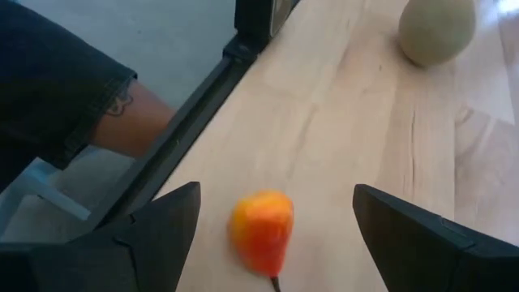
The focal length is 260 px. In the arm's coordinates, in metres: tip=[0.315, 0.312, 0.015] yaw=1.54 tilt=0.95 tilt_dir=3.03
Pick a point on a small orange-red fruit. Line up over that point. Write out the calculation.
Small orange-red fruit: at (261, 229)
Where the gripper would land: (281, 194)
Offset right in the picture ≈ -0.009 m
Offset up in the picture ≈ -0.015 m
Picture right, in the arm's axes = (cos(yaw), sin(yaw)) = (cos(1.54), sin(1.54)) = (0.031, 1.000)
Picture up, in the arm's axes = (-sin(yaw), cos(yaw)) = (-1.000, 0.031)
Move = offset right * picture right + offset up * picture up = -0.009 * (0.031, 1.000) + (-0.015) * (-1.000, 0.031) = (0.015, -0.009) m
New position = tip + move = (0.315, 0.312) + (0.015, -0.009) = (0.330, 0.303) m
Length of the move = sqrt(0.015^2 + (-0.009)^2) = 0.017 m
Lined up before the move (within 0.02 m)? 0.017 < 0.02, so yes
